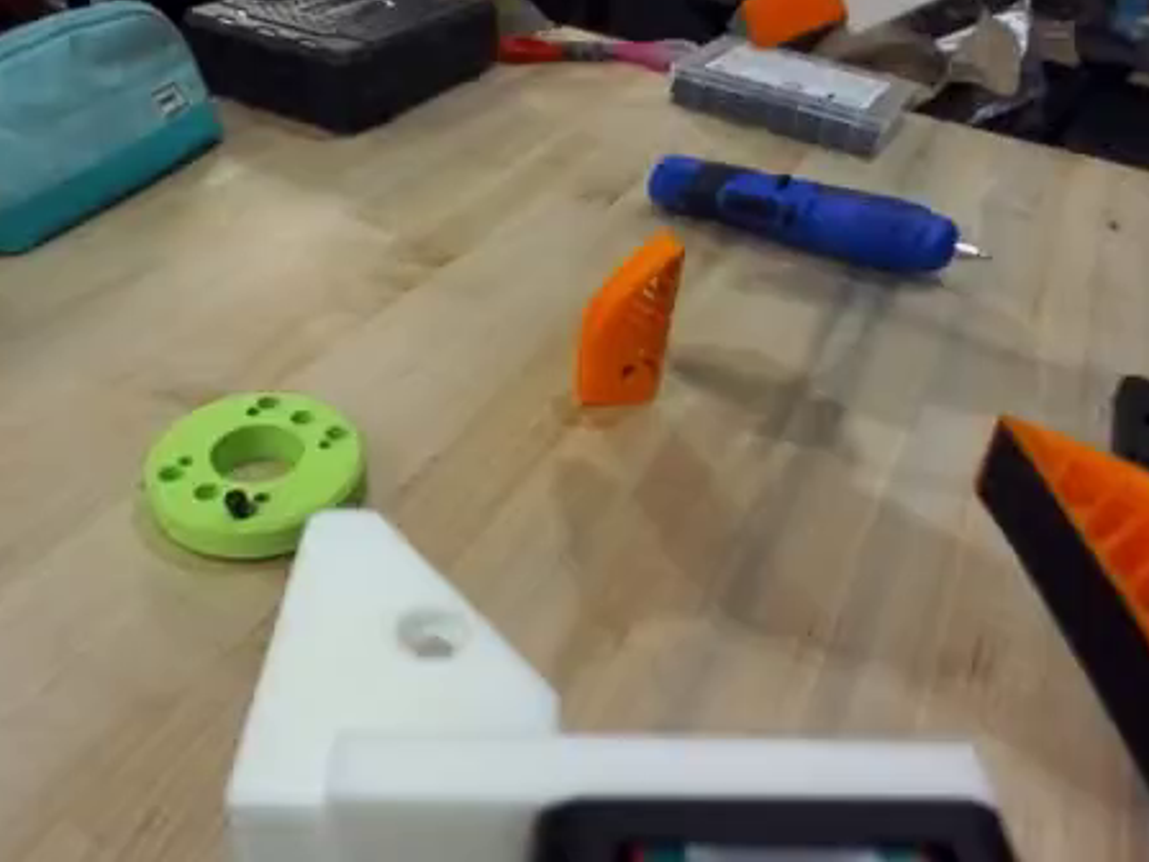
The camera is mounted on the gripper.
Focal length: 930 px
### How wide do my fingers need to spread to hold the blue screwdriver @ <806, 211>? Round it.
Edge to edge, the blue screwdriver @ <806, 211> spans 4 cm.

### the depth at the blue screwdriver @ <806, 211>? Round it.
The camera is separated from the blue screwdriver @ <806, 211> by 61 cm.

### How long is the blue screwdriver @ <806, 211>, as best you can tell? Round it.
The longest side of the blue screwdriver @ <806, 211> is approximately 24 cm.

